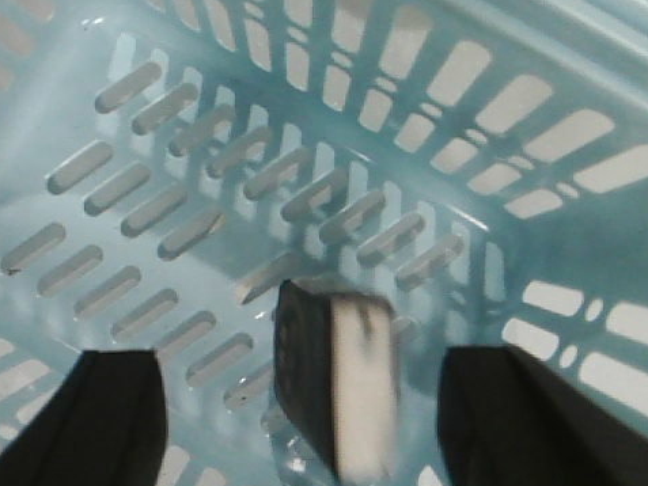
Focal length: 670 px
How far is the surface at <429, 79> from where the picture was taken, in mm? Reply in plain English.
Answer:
Seen from the camera, the surface at <429, 79> lies at a depth of 225 mm.
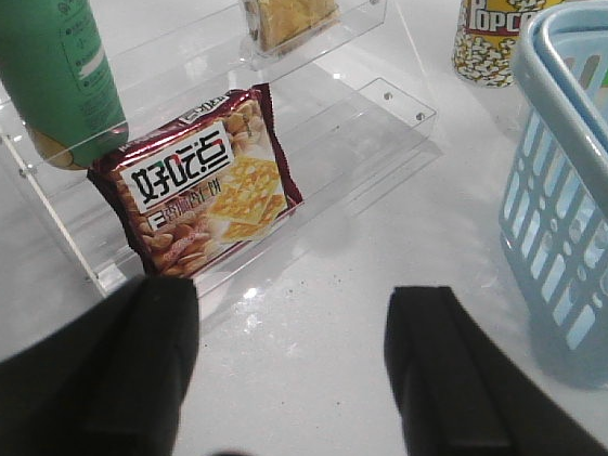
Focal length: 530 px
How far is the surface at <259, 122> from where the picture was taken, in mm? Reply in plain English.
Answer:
Seen from the camera, the surface at <259, 122> lies at a depth of 395 mm.
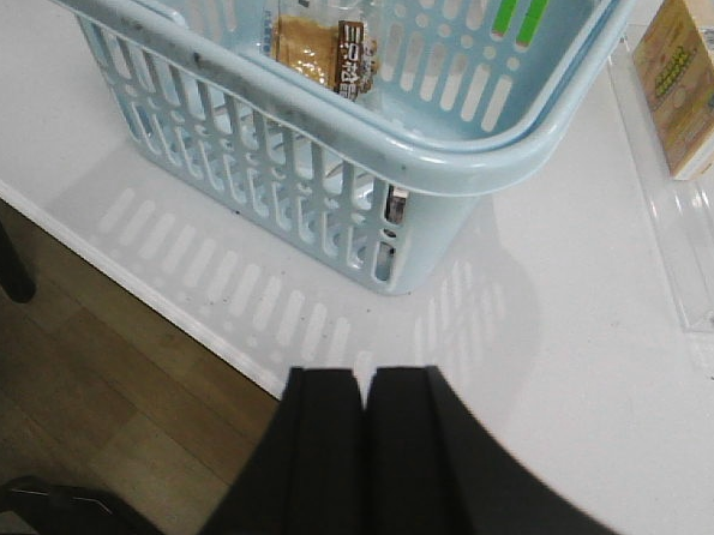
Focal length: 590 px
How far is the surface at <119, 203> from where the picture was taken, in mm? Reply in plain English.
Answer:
Seen from the camera, the surface at <119, 203> lies at a depth of 439 mm.
